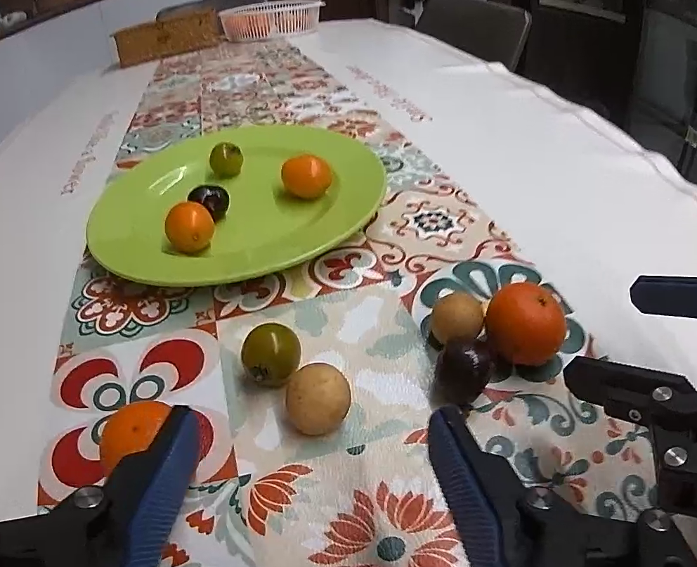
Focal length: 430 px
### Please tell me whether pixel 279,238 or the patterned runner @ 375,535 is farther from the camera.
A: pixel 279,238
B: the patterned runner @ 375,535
A

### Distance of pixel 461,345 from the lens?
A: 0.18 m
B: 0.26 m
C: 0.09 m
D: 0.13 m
A

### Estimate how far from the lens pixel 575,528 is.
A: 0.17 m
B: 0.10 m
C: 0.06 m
C

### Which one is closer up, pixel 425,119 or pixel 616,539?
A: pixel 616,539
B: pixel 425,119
A

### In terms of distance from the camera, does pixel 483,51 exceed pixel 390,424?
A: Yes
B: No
A

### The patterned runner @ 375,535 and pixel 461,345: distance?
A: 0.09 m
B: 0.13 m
A

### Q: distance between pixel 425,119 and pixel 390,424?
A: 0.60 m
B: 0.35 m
B

